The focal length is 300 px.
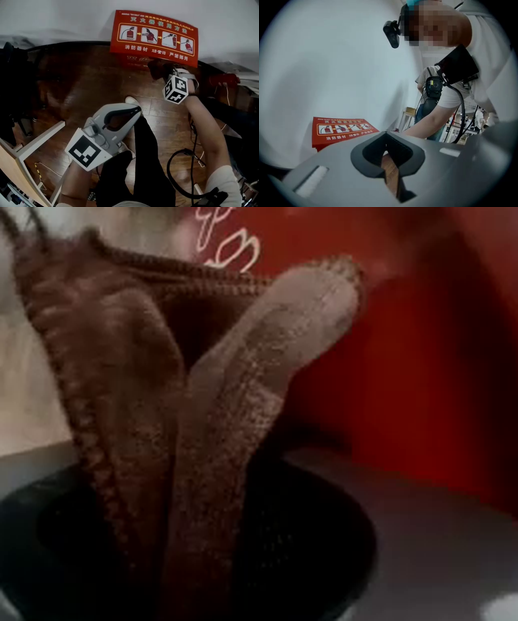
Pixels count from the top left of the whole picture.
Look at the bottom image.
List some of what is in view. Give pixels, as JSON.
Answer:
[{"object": "cloth", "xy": [175, 365]}]

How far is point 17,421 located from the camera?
37.2 centimetres

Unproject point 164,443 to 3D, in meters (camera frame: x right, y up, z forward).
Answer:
(-0.026, -0.009, 0.086)

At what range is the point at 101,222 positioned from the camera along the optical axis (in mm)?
454

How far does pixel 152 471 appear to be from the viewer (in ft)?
0.278

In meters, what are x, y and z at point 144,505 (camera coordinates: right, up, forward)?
(-0.030, -0.027, 0.085)

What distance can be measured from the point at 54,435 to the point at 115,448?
41.7 centimetres

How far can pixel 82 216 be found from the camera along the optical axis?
43.1 centimetres

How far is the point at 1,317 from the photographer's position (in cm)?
35.0

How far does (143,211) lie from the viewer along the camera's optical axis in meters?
0.511

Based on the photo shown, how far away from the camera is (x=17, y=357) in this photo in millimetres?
369

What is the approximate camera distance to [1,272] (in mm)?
343
